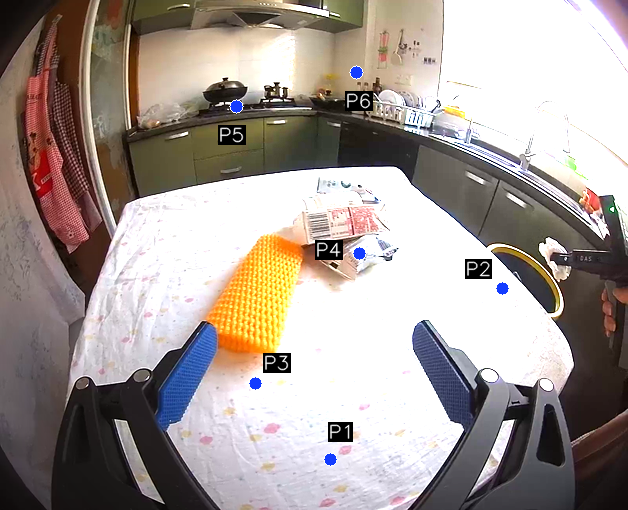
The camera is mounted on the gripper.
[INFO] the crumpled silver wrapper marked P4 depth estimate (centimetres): 25.7
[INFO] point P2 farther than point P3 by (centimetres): 9.4
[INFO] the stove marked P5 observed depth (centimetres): 139.5
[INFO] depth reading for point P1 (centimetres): 12.3
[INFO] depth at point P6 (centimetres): 154.3
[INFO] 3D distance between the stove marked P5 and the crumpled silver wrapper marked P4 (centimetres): 166.3
